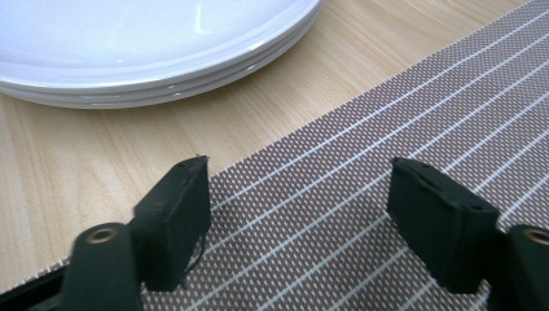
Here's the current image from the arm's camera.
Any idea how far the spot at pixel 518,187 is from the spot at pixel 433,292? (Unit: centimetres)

About 6.0 centimetres.

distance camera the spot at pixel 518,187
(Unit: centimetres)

About 11.4 centimetres.

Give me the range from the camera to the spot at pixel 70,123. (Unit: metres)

About 0.125 metres.

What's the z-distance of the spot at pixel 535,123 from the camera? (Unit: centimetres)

About 13.1 centimetres.

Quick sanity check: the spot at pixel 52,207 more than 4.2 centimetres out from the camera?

Yep.

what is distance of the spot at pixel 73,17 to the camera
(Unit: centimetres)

About 15.2 centimetres.

